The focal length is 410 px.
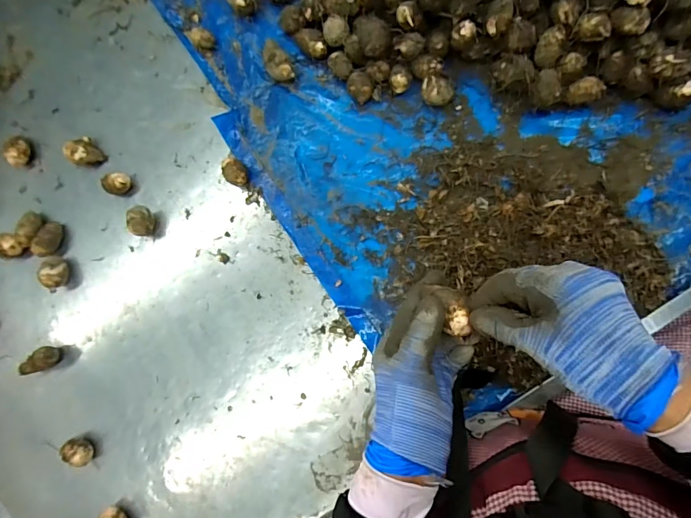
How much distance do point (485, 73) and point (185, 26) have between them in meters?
0.450

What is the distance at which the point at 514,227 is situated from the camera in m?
0.497

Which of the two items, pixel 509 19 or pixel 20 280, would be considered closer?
pixel 509 19

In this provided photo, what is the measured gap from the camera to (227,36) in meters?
0.625

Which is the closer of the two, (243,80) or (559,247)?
(559,247)

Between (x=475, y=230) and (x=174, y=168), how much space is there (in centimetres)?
44.5

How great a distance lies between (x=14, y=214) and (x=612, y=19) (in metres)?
0.882

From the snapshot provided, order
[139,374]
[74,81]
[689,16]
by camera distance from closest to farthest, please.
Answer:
1. [689,16]
2. [139,374]
3. [74,81]

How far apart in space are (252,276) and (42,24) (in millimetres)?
548

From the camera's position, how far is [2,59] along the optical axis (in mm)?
683

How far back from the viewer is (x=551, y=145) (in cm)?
53.0

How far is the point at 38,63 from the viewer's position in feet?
2.235

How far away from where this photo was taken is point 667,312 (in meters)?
0.475

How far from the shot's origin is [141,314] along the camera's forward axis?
608 mm

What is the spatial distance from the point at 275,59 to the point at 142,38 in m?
0.244

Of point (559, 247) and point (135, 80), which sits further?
point (135, 80)

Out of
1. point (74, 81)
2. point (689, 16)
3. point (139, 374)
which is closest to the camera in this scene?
point (689, 16)

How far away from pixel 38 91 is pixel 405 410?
0.753m

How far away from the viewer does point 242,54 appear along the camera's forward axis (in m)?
0.619

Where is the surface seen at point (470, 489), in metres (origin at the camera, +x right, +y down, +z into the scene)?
(0.108, 0.201, 0.352)

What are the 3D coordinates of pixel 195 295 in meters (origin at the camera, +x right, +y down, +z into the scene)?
(-0.217, 0.053, 0.597)

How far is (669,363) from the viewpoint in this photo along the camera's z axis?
265 mm

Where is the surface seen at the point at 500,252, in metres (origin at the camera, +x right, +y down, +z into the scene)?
(0.187, -0.007, 0.491)
